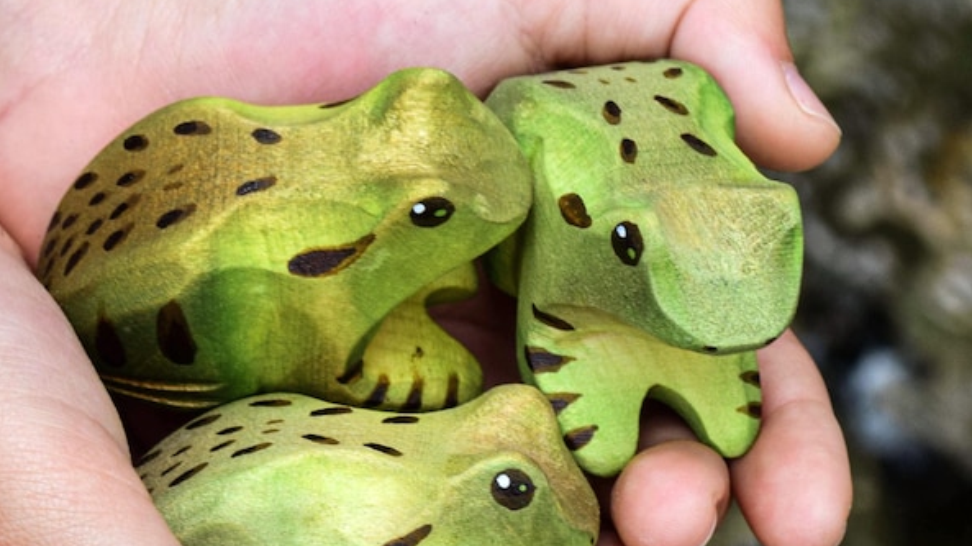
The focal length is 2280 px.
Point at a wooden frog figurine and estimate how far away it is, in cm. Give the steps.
Location: (290, 246)
Edge pixels: (49, 286), (526, 202)
Size in the image = sqrt((526 - 49)**2 + (286 - 202)**2) = 484 px
Physical size ~ 6.0 cm
Depth = focal length * physical size / size in the image = 2280 * 6.0 / 484 = 28.3 cm
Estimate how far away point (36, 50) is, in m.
0.334
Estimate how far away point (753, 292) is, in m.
0.274
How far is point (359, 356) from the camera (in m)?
0.291
